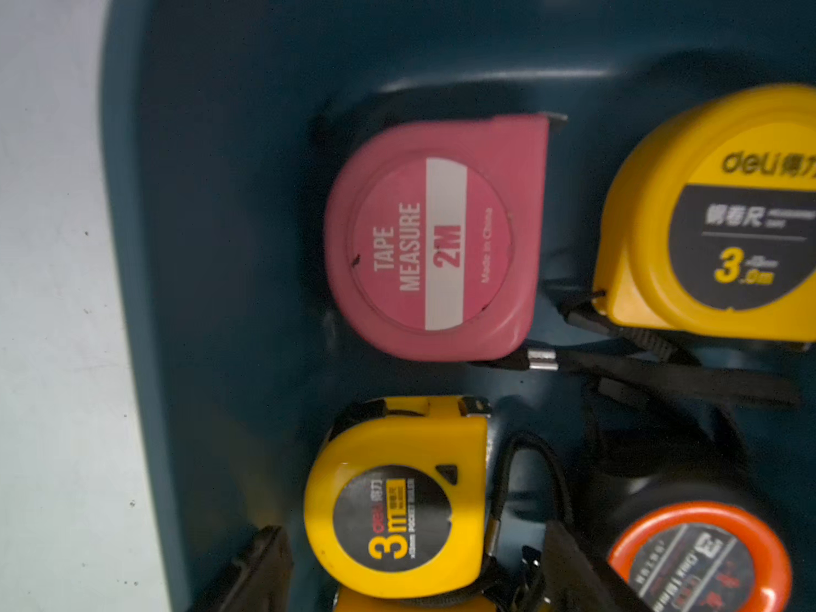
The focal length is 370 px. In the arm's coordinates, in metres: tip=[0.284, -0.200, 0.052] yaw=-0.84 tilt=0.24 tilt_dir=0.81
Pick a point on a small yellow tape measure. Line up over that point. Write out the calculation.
Small yellow tape measure: at (402, 513)
Spot straight below the gripper: (402, 522)
Gap right in the image: about -0.001 m
Gap up in the image: about 0.002 m
Image right, in the arm's axes = (cos(yaw), sin(yaw)) = (cos(-0.84), sin(-0.84)) = (0.667, -0.745)
Image up, in the arm's axes = (-sin(yaw), cos(yaw)) = (0.745, 0.667)
Move = gap right * image right + gap up * image up = -0.001 * (0.667, -0.745) + 0.002 * (0.745, 0.667) = (0.001, 0.002) m
Goal = tip + move = (0.284, -0.200) + (0.001, 0.002) = (0.285, -0.198) m
Distance to move = sqrt(0.001^2 + 0.002^2) = 0.002 m
Lined up before the move (within 0.02 m)? 0.002 < 0.02, so yes
